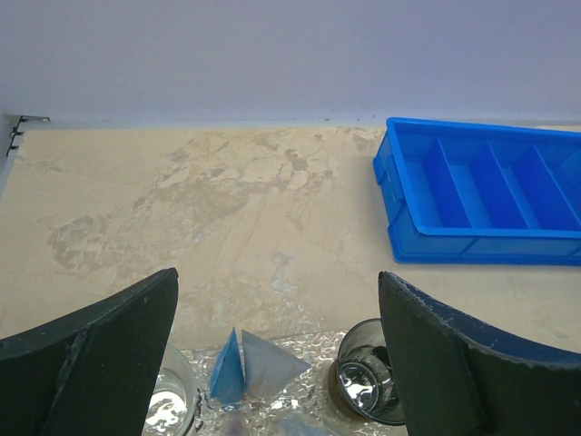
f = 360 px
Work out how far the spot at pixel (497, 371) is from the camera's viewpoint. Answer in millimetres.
Around 62 millimetres
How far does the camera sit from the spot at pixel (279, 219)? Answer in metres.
Around 0.490 metres
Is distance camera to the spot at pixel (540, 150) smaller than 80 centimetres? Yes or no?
Yes
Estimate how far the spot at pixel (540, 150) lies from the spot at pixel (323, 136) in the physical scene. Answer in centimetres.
Around 35.1 centimetres
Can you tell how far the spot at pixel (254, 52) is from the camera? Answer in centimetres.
Around 52.0 centimetres
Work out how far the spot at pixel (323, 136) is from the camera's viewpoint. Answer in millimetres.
Around 594 millimetres
